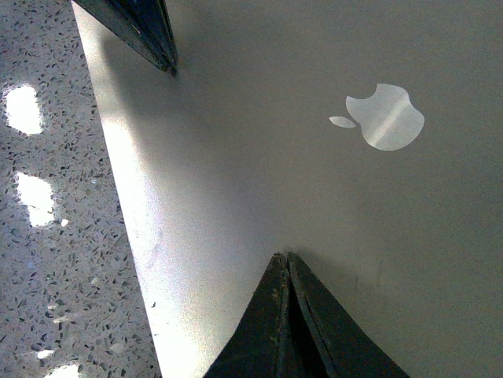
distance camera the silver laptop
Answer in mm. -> The distance from the camera to the silver laptop is 118 mm.
